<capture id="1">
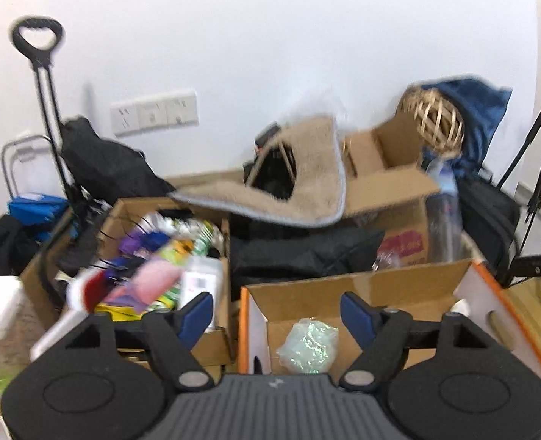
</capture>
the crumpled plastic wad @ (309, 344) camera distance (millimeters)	267
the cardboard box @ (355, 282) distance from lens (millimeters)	331
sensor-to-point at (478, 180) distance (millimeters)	624
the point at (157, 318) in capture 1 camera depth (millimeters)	92
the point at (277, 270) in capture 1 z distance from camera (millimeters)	367
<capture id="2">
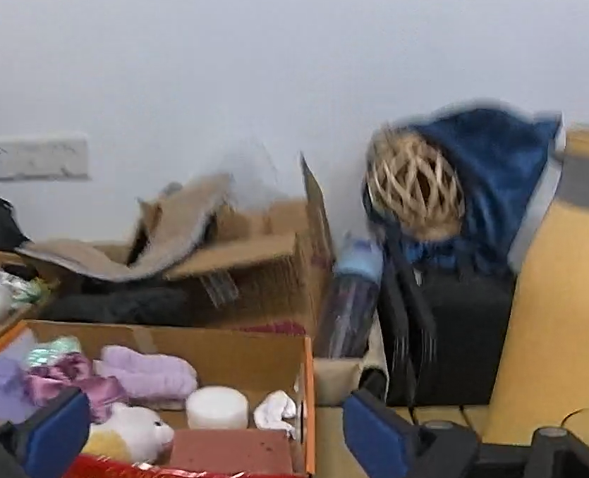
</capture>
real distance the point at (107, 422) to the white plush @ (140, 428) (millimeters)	30
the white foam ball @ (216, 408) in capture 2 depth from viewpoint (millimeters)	474
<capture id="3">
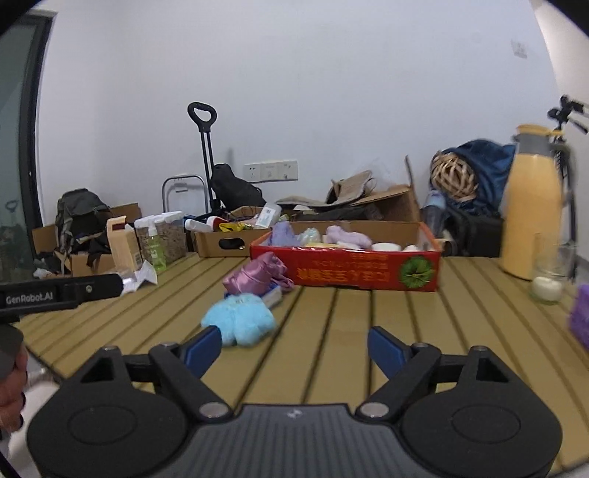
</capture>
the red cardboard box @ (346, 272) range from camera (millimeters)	443
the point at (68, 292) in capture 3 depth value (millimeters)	145
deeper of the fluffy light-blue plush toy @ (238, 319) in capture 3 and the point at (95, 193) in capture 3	point at (95, 193) in capture 3
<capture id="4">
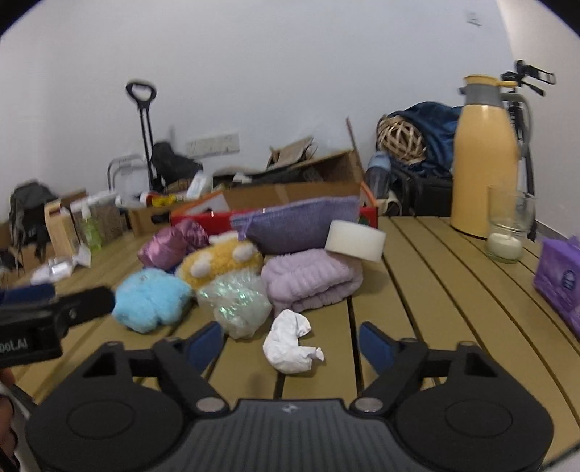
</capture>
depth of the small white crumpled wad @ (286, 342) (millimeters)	200
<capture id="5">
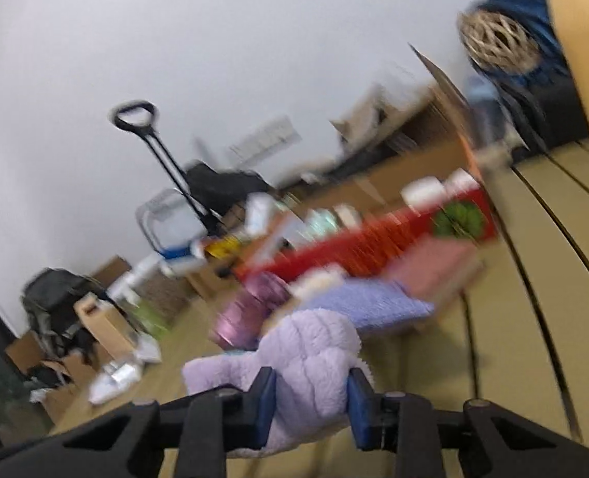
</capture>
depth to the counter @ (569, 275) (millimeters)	259
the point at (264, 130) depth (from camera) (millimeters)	1215
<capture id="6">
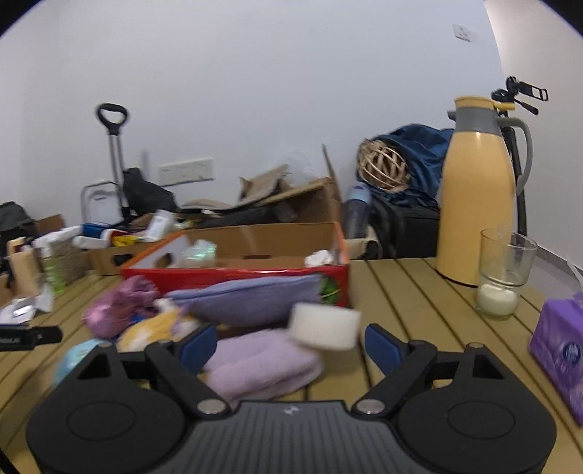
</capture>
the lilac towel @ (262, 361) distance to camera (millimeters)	207
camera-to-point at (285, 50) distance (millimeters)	839
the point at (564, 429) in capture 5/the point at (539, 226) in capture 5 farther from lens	point at (539, 226) in capture 5
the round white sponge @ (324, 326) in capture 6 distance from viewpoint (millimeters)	207
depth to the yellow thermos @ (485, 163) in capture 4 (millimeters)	355
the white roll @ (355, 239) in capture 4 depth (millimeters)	256
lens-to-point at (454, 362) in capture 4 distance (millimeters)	72
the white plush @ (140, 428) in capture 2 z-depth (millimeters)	408
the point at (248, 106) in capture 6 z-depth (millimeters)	934
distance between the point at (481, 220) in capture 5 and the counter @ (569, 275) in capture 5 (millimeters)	123
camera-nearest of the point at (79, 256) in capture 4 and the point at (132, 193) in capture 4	point at (79, 256) in capture 4
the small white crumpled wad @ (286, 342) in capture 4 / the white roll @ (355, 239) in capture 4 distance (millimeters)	120
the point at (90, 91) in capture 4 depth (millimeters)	947
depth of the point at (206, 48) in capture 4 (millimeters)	879
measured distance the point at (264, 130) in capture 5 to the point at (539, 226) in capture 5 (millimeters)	995
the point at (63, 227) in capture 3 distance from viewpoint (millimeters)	1102
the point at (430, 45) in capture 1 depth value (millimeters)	659
